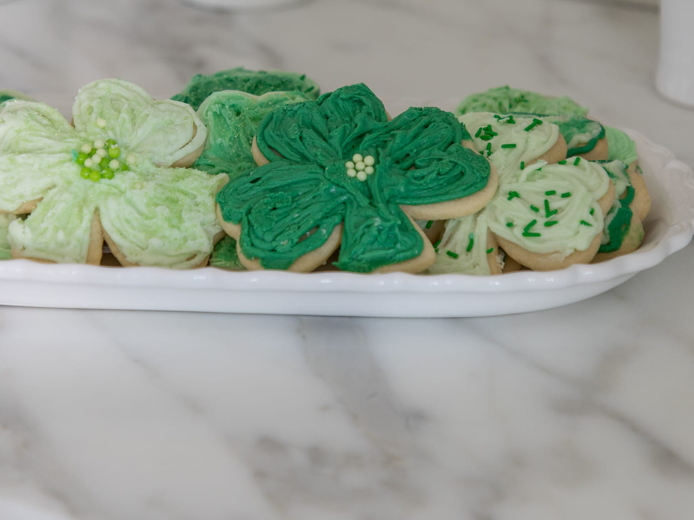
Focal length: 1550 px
How much distance separates the camera from the light green frosted cookie at pixel column 99, row 178 (inches)? Roughly is fine.
=> 21
How much length does the shamrock sugar cookie at pixel column 355, row 191 have (inches)? Roughly is fine.
=> 4
What is the distance between the camera and the stack of cookies (inches)? Roughly is fine.
=> 21
